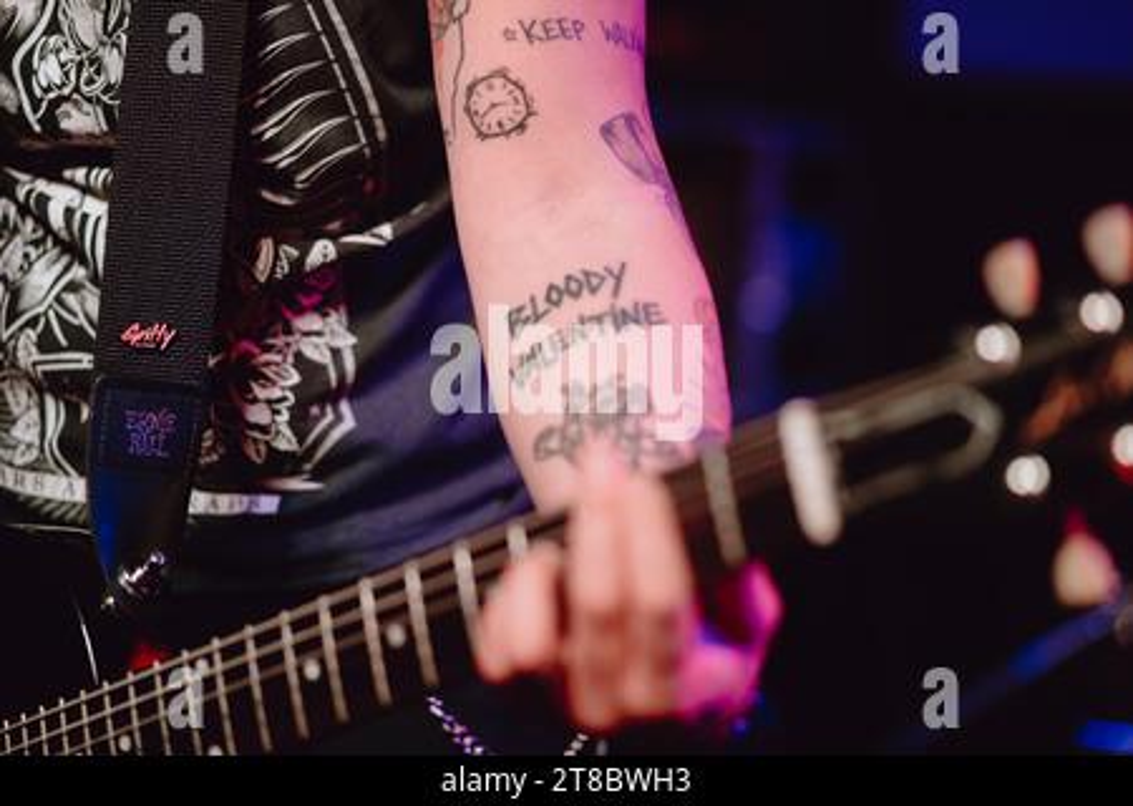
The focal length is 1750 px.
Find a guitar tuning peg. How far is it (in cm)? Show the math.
Position in the image: (1013, 278)
Endpoints: (1010, 243), (1018, 318)
Apparent size = sqrt((1018 - 1010)^2 + (318 - 243)^2) = 75 px
True size: about 3.5 cm
Depth = focal length * true size / apparent size = 1750 * 3.5 / 75 = 81.7 cm
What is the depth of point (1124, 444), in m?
0.801
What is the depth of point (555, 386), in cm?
96.9
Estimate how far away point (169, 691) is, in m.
1.096
